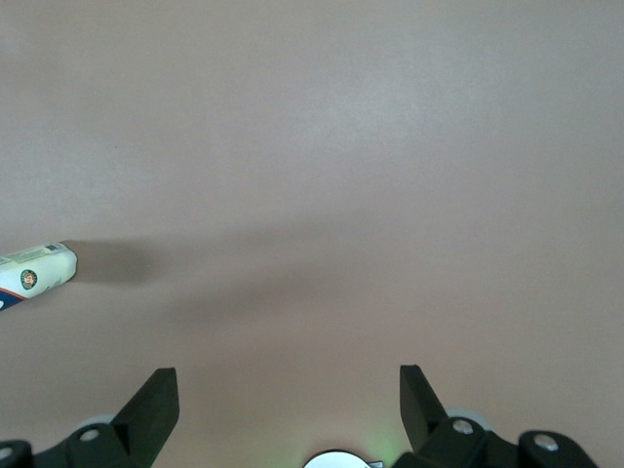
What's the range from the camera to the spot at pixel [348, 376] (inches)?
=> Approximately 27.0 inches.
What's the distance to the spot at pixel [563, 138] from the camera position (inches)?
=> I'd estimate 23.4 inches.
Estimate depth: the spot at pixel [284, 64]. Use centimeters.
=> Roughly 58.5 centimeters from the viewpoint.
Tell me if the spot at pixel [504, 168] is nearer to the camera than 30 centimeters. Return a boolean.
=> false
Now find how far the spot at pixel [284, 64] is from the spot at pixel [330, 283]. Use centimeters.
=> ~36.2 centimeters
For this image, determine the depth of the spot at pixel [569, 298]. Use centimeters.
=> Roughly 64.5 centimeters from the viewpoint.
